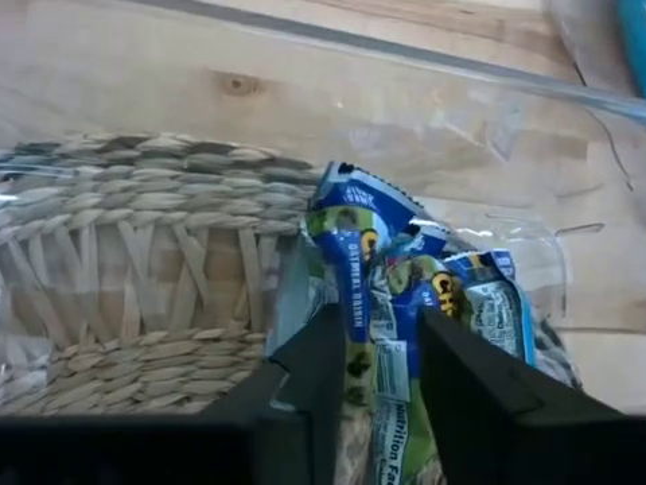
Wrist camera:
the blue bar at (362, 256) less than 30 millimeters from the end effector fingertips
yes
